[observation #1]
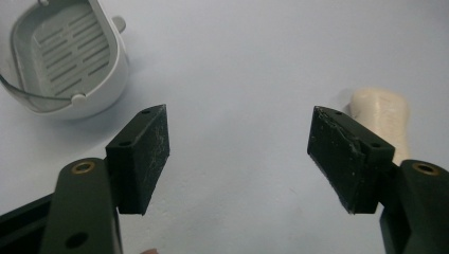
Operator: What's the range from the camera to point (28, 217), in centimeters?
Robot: 6.3
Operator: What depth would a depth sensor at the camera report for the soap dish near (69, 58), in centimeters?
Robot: 19.6
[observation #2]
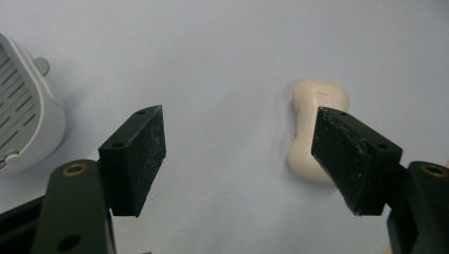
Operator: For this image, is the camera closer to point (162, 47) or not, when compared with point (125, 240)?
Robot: No
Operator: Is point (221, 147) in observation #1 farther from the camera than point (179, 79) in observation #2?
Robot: No
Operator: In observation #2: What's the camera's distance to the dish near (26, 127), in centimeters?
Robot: 18.6
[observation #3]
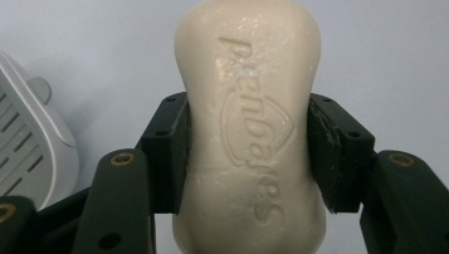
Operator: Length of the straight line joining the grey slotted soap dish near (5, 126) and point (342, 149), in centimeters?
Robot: 20.1
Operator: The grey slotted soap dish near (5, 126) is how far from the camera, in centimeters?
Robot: 17.6
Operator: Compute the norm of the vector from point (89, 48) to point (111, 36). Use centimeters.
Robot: 1.9
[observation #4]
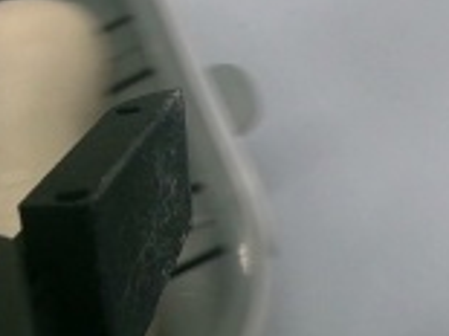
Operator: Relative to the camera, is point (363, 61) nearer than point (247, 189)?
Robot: No
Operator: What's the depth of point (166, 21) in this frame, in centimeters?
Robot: 15.0
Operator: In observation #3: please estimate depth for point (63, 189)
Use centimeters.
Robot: 16.3
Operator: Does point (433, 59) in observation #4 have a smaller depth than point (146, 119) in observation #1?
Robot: No
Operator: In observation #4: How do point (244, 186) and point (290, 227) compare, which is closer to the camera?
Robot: point (244, 186)
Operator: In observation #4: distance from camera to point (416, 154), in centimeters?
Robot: 19.3
